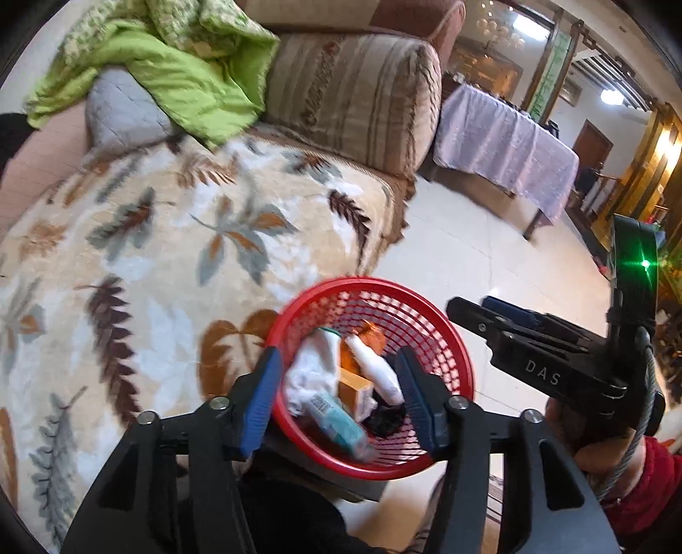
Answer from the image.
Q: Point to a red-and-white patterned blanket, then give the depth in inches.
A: I can't find the red-and-white patterned blanket in this picture.
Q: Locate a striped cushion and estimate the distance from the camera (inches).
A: (353, 98), 18 inches
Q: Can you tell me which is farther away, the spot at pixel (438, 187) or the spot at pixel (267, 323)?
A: the spot at pixel (438, 187)
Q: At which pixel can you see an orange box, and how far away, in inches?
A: (356, 390), 10 inches
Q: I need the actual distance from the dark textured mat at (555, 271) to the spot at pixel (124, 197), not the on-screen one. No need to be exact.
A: I'd need a view that shows the dark textured mat, and this one doesn't.
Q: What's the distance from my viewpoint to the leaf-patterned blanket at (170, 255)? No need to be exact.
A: 10 inches
